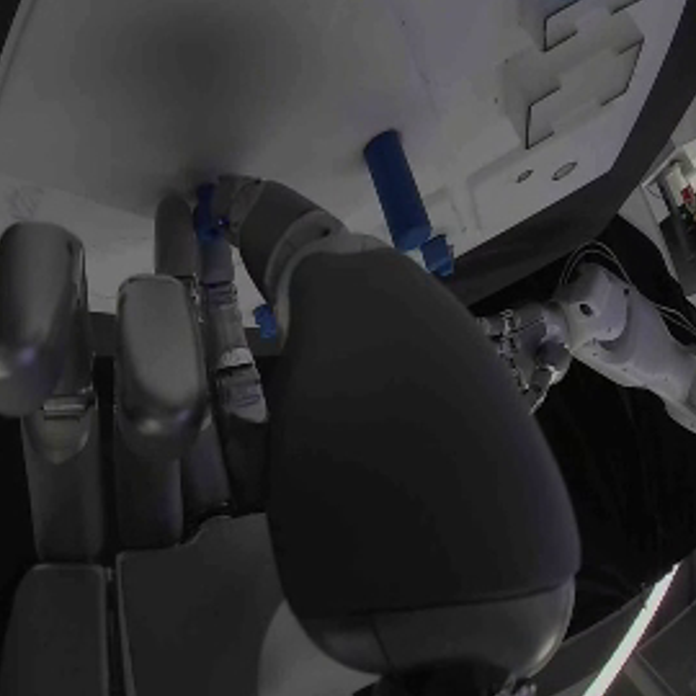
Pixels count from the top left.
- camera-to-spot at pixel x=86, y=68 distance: 6 centimetres
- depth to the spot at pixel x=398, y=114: 12 centimetres
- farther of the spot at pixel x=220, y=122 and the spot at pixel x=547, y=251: The spot at pixel x=547, y=251
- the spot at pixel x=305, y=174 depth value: 13 centimetres
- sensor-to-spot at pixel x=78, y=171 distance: 8 centimetres
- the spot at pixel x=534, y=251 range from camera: 51 centimetres
